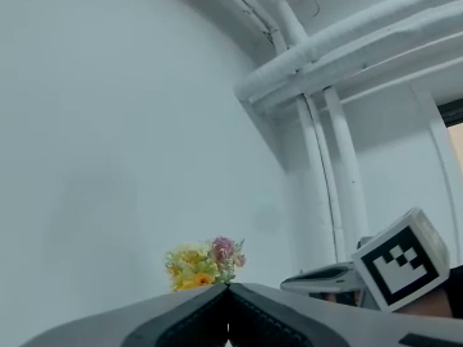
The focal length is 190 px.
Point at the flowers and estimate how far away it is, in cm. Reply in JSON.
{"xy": [206, 264], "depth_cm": 45.3}
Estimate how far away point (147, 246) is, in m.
0.594
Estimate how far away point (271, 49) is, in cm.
143.7
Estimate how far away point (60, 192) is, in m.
0.438
